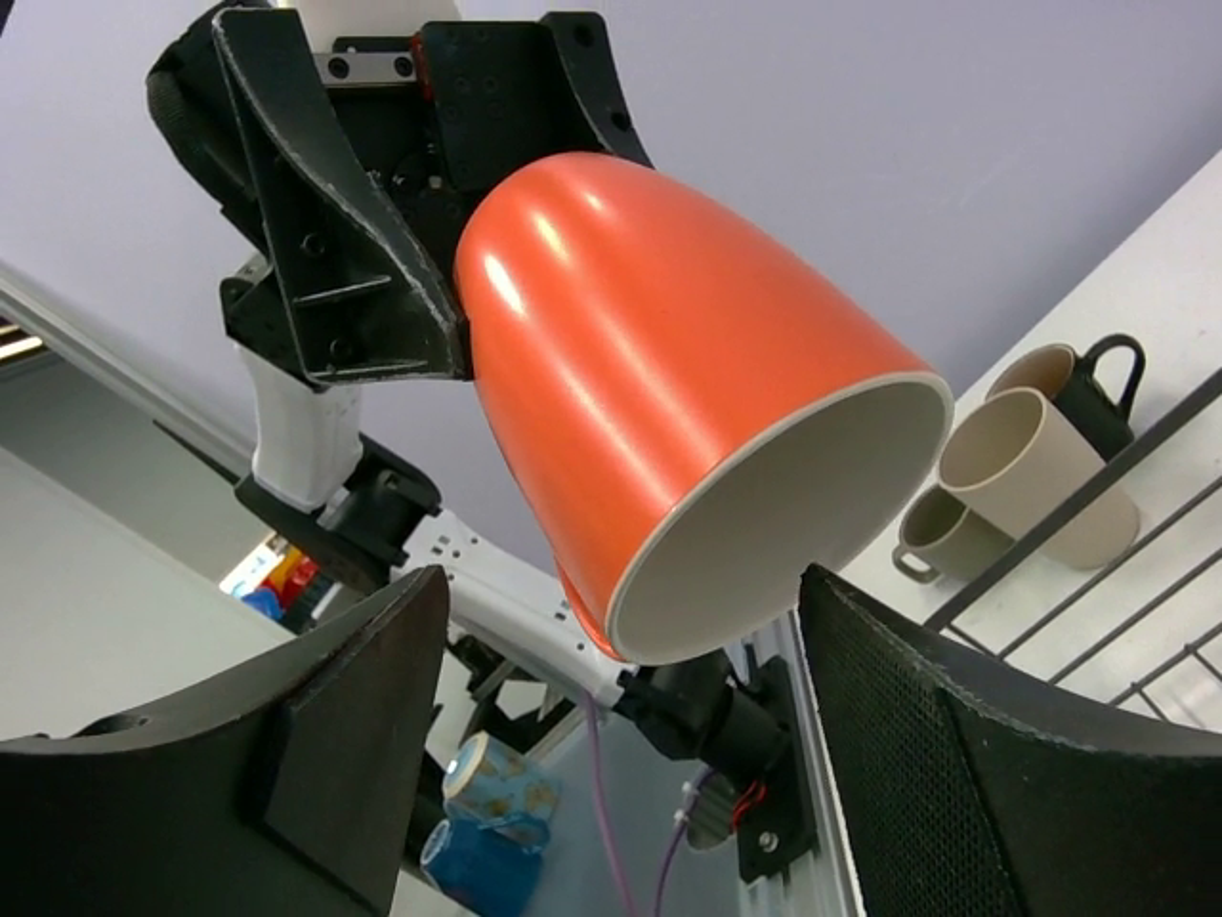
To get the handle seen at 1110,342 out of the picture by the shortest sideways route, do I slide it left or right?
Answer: right
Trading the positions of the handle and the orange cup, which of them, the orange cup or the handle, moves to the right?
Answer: the orange cup
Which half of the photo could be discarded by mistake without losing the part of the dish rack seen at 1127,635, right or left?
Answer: left
